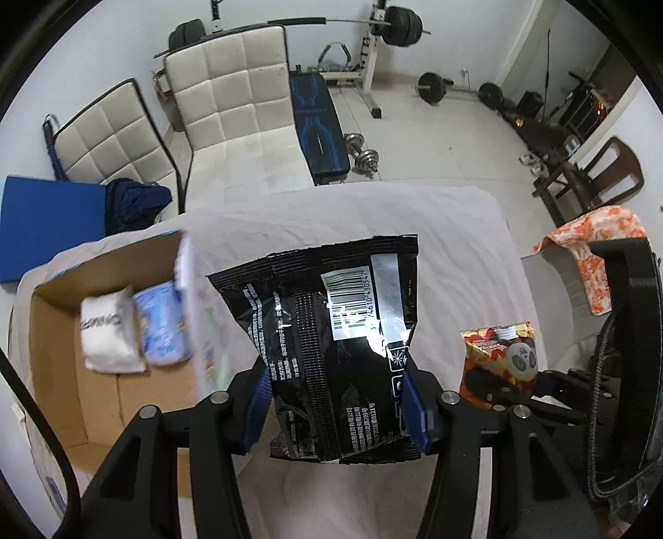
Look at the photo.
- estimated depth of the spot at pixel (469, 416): 0.061 m.
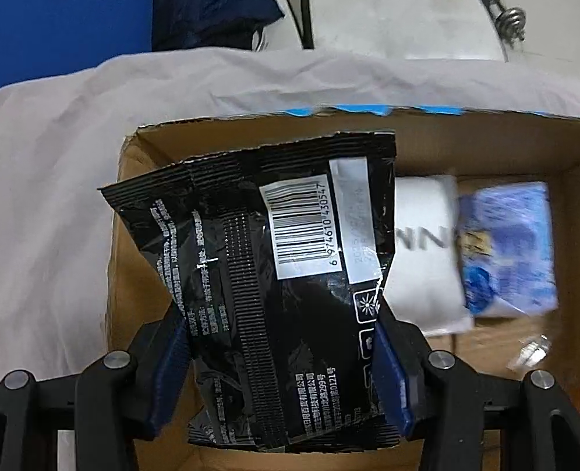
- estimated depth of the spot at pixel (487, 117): 0.158 m.
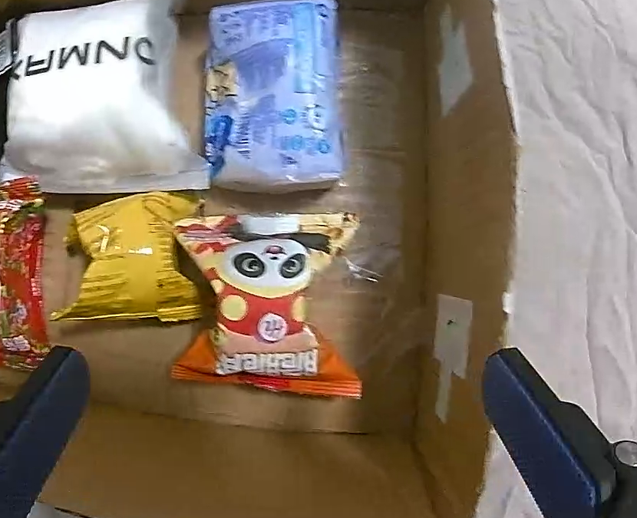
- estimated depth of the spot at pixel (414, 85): 0.243 m.
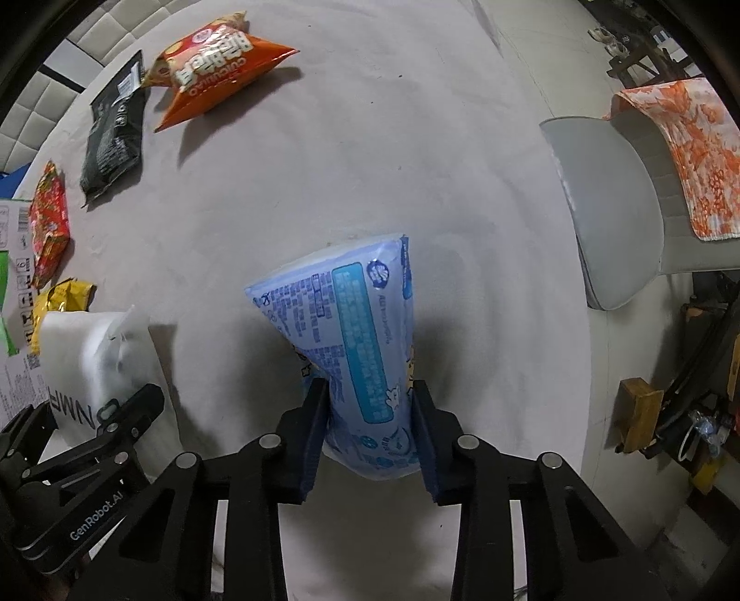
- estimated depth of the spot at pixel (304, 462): 0.070 m.
